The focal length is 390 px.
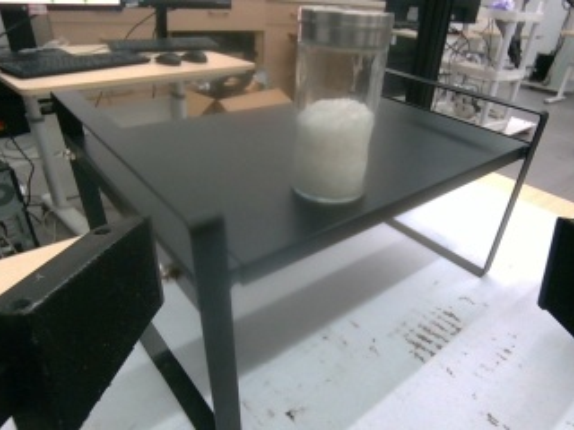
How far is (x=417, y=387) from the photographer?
292mm

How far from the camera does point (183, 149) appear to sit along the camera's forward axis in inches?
11.23

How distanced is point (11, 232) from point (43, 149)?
12.77 inches

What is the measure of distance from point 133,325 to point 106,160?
21.3cm

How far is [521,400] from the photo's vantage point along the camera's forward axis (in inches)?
11.19

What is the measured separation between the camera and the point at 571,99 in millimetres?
4300

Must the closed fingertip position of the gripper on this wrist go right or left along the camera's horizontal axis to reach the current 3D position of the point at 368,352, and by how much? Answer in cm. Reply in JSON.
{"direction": "right", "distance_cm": 5.1}

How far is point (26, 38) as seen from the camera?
1.368 m

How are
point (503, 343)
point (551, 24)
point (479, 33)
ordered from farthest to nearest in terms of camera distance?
point (551, 24), point (479, 33), point (503, 343)

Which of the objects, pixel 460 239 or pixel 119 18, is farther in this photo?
pixel 119 18

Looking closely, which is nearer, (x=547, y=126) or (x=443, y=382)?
(x=443, y=382)

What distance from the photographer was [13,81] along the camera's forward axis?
1.103 metres

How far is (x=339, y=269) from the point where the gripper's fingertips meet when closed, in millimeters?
304

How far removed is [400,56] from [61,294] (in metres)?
2.339

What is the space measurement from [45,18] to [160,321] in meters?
1.592

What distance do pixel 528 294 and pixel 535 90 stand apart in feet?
16.893

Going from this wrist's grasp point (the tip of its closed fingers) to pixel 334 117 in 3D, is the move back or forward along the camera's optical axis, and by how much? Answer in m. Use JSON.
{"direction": "forward", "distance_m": 0.088}

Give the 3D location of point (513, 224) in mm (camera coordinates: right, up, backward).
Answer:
(306, -13, -505)

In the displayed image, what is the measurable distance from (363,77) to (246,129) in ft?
0.498

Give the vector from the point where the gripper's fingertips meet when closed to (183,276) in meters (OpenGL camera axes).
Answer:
(-0.060, -0.019, -0.055)

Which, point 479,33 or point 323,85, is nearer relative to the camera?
point 323,85

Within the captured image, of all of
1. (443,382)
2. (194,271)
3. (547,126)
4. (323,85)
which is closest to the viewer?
(194,271)

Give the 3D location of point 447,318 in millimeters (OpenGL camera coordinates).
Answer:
(150, -96, -355)

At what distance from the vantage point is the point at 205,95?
7.464 feet

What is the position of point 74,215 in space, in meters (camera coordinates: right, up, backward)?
(-0.833, -0.003, -1.580)

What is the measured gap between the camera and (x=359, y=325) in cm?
34.4

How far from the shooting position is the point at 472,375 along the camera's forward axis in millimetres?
302
